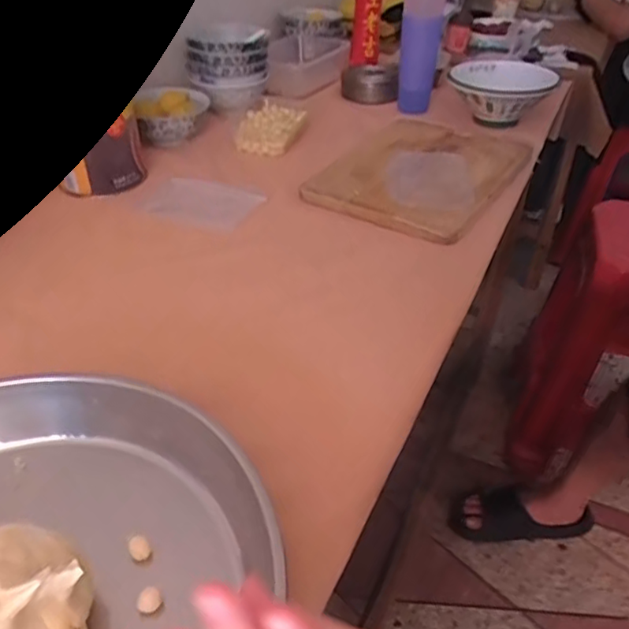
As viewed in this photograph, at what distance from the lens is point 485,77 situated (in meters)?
1.055

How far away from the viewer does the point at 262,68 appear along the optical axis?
1.023 meters

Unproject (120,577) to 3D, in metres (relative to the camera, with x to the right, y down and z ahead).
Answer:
(-0.134, 0.181, 0.407)

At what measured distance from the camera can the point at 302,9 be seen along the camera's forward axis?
54.18 inches

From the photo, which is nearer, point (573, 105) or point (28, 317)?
point (28, 317)

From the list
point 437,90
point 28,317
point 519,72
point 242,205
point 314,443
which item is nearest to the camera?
point 314,443

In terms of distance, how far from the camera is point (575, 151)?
1.318m

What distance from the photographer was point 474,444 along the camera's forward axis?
1.344 metres

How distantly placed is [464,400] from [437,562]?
16.55 inches

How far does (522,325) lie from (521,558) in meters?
0.733

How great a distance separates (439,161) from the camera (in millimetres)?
824

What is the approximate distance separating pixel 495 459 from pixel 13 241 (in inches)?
41.46

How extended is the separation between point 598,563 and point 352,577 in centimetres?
47.4

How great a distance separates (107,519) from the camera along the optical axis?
1.426 ft

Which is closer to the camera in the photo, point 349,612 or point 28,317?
point 28,317

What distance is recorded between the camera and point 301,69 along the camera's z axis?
1.150m

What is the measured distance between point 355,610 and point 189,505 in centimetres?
73.1

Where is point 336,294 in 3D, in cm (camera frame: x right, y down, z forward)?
(2.3, -2.2, 63.5)

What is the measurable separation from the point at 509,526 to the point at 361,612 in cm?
34.2

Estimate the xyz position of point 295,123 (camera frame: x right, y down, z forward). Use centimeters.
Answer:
(-3.1, -30.8, 95.0)

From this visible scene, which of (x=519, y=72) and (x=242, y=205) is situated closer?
(x=242, y=205)

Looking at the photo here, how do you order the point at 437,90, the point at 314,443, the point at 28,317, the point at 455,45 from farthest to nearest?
the point at 455,45 → the point at 437,90 → the point at 28,317 → the point at 314,443

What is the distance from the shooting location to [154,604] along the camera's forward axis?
37.6cm
